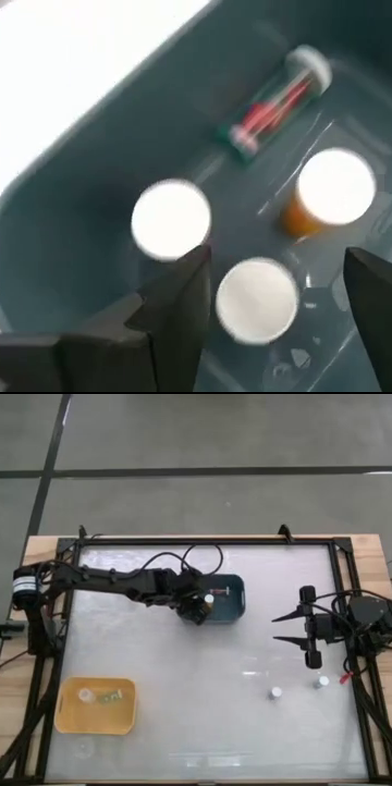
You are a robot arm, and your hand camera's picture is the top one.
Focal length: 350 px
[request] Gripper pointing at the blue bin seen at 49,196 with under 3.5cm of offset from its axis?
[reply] No.
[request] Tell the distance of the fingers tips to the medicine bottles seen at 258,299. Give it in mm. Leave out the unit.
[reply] 15
